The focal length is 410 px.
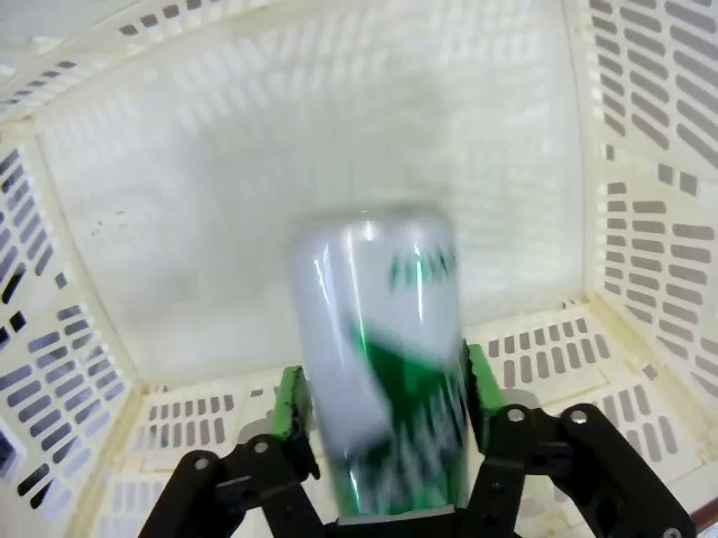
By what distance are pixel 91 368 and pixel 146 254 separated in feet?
0.307

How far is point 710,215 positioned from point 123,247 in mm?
339

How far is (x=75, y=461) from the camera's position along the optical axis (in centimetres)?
19.5

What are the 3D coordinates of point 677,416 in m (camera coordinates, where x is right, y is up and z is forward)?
(0.173, -0.077, 0.164)

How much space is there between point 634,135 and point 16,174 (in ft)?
1.226

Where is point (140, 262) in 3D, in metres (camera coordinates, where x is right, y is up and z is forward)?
(-0.151, 0.009, 0.252)

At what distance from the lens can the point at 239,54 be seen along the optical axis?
0.199 m

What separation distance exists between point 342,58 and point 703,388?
0.262m

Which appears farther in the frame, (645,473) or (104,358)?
(104,358)

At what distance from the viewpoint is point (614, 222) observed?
220 millimetres

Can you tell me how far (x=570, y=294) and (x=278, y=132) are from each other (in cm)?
23.0

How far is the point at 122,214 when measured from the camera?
0.236 meters

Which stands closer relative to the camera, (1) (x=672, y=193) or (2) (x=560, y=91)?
(1) (x=672, y=193)

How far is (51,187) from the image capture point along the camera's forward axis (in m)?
0.220

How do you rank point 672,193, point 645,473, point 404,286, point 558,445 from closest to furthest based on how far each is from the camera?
1. point 645,473
2. point 558,445
3. point 404,286
4. point 672,193

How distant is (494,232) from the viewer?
0.254m

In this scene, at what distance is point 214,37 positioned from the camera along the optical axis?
0.632 feet

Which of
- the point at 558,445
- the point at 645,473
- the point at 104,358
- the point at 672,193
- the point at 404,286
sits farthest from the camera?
the point at 104,358

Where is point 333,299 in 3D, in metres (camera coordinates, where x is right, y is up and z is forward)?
(-0.007, -0.007, 0.114)

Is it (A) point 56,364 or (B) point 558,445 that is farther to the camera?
(A) point 56,364

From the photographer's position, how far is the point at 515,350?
0.253 meters

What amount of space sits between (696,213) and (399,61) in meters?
0.175

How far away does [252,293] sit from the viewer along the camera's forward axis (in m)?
0.266
